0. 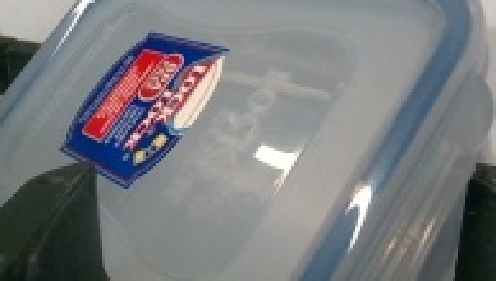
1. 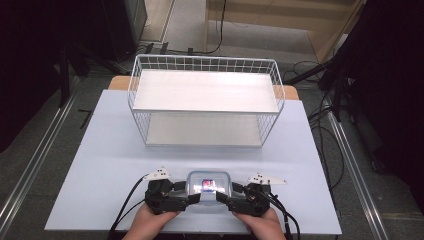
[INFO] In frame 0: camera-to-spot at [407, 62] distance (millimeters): 107
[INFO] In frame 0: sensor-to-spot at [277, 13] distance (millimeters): 131
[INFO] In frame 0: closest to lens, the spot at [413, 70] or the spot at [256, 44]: spot at [413, 70]
